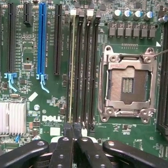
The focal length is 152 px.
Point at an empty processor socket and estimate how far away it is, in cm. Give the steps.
Position in the image: (128, 84)
Opposite edges: (125, 116), (129, 54)
Size in pixels = sqrt((129 - 125)^2 + (116 - 54)^2) = 62 px
Actual size ≈ 8.3 cm
Depth = focal length * actual size / size in pixels = 152 * 8.3 / 62 = 20.3 cm
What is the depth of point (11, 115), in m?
0.199
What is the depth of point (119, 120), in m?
0.206
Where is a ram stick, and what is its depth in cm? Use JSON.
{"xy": [72, 68], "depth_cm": 19.9}
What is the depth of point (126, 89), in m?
0.201
